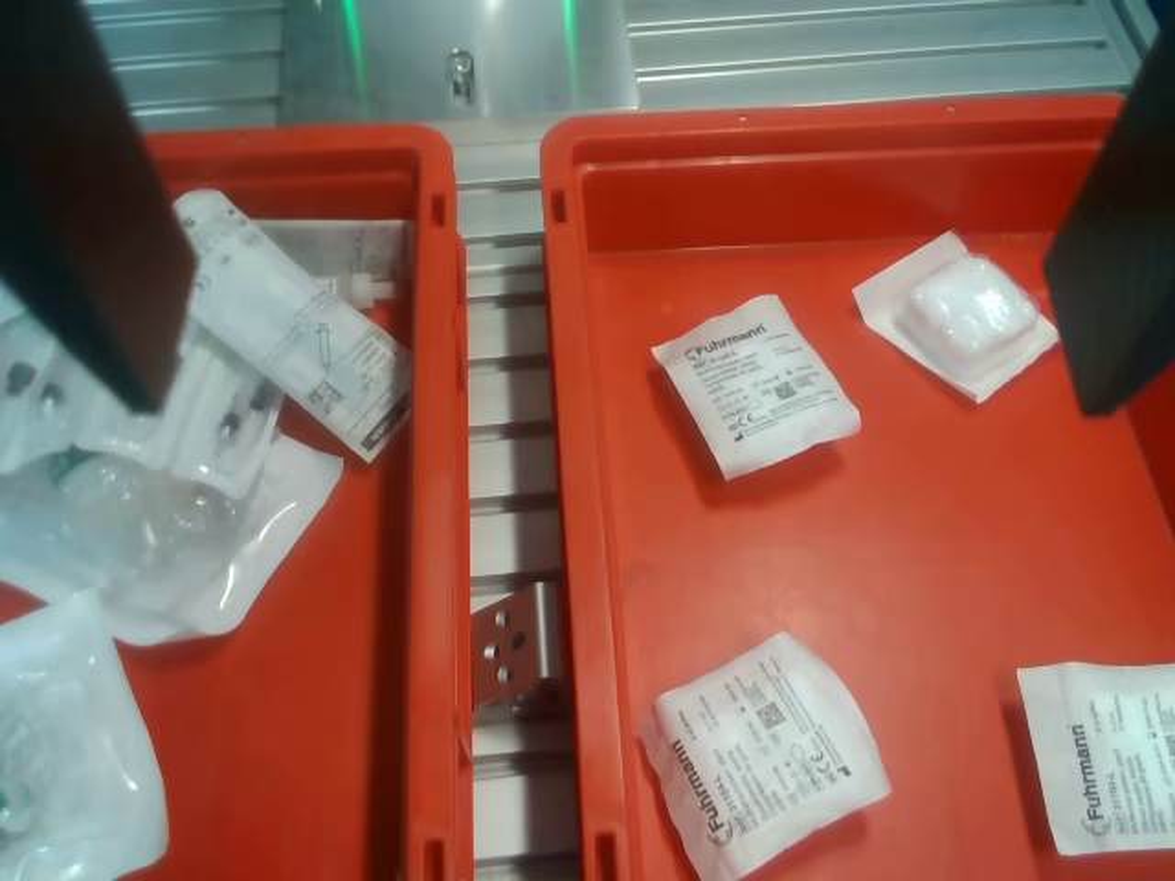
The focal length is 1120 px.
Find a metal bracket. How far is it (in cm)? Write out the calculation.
Pixel: (516, 632)
Edges: (517, 591), (517, 713)
Size in the image = 713 - 591 = 122 px
Real size ~ 5.0 cm
Depth = focal length * real size / size in the image = 1120 * 5.0 / 122 = 45.9 cm
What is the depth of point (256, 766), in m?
0.453
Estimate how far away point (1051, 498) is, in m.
0.519
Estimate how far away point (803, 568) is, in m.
0.500
